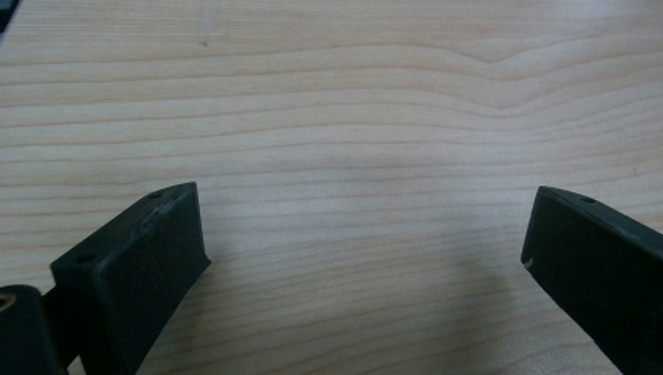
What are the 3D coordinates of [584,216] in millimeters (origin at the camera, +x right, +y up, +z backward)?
(55, -6, -73)

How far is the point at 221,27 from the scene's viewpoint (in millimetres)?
146

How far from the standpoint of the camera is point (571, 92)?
5.43 inches

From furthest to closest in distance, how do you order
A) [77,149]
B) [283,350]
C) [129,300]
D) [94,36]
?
[94,36] → [77,149] → [283,350] → [129,300]

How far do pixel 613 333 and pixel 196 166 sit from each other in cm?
12.1

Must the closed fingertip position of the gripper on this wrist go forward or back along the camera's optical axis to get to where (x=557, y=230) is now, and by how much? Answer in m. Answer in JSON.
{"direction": "back", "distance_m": 0.033}

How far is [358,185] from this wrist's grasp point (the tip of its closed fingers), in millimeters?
9

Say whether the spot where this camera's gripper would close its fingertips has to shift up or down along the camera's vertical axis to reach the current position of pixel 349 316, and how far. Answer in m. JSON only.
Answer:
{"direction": "down", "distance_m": 0.030}

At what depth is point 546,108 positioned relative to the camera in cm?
13.4

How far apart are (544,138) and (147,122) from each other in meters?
0.148

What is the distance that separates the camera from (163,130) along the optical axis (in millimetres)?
123

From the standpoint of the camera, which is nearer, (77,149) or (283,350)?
(283,350)

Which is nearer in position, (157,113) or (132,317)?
(132,317)

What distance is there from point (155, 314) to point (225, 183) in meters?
0.053

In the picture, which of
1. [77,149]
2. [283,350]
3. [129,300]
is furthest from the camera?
[77,149]

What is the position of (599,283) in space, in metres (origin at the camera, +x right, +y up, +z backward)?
(0.056, -0.020, -0.071)

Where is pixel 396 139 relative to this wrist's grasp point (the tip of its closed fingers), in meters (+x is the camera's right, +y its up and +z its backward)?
(0.014, 0.025, -0.011)

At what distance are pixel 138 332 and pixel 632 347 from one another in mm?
95

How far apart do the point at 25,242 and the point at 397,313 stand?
0.115m

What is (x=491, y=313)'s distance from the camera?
0.099 m

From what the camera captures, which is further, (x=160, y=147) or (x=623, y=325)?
(x=160, y=147)

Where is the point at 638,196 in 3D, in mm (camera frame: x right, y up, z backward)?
(108, -3, -118)

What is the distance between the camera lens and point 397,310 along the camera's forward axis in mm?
99

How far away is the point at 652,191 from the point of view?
119 mm

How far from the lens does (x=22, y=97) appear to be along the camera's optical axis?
0.414ft

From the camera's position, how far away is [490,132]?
0.128m

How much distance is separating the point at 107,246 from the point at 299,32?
0.120 m
